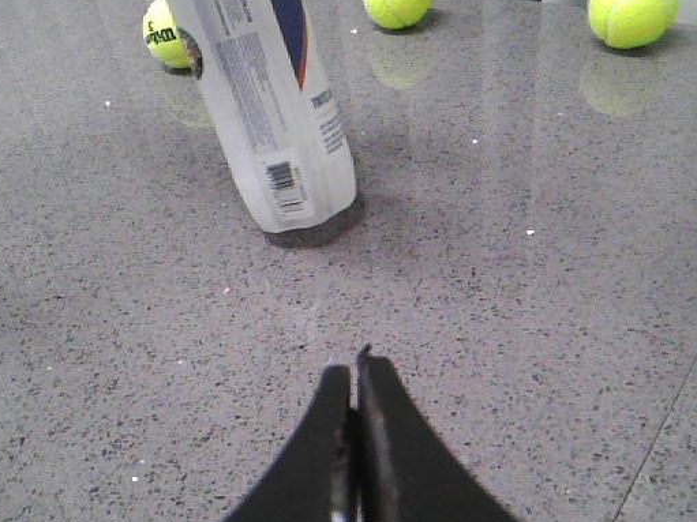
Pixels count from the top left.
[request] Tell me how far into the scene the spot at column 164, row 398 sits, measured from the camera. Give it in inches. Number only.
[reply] 12.9
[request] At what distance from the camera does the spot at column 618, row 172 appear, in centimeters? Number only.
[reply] 41.4
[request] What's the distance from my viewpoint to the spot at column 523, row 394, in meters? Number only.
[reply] 0.301
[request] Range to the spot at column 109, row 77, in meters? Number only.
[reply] 0.623
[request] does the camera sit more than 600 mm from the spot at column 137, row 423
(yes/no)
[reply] no
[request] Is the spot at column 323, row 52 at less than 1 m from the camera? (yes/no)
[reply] yes
